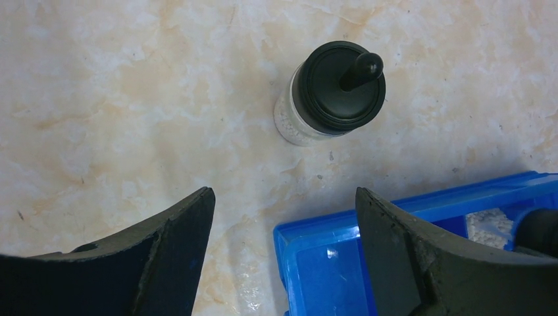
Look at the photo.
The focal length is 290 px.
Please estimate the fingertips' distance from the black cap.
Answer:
7.3 centimetres.
